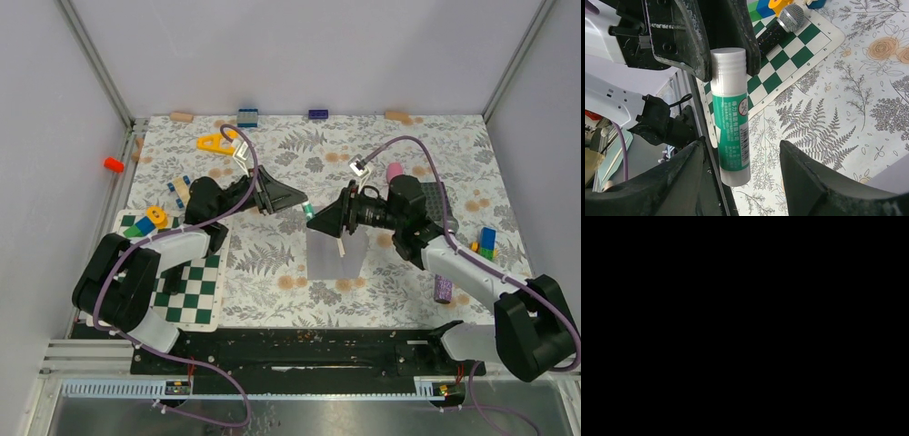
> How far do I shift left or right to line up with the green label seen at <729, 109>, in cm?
Left 0.6 cm.
